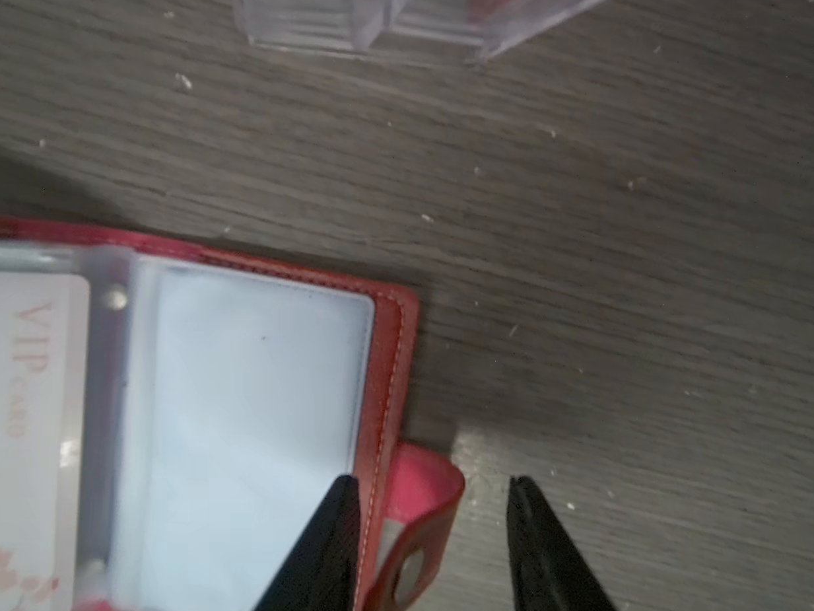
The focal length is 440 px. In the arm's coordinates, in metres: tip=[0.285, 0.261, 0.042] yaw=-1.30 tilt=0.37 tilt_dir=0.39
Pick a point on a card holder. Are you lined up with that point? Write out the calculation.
Card holder: at (249, 357)
Going straight down, the gripper lands at: (436, 428)
Offset right in the picture ≈ -0.047 m
Offset up in the picture ≈ 0.022 m
Picture right, in the arm's axes = (cos(yaw), sin(yaw)) = (cos(-1.30), sin(-1.30)) = (0.267, -0.964)
Picture up, in the arm's axes = (-sin(yaw), cos(yaw)) = (0.964, 0.267)
Move = offset right × picture right + offset up × picture up = -0.047 × (0.267, -0.964) + 0.022 × (0.964, 0.267) = (0.009, 0.051) m
Target = tip + move = (0.285, 0.261) + (0.009, 0.051) = (0.294, 0.312) m
Distance to move = √(0.009² + 0.051²) = 0.052 m
Lined up (within 0.02 m)? 0.052 ≥ 0.02, so no
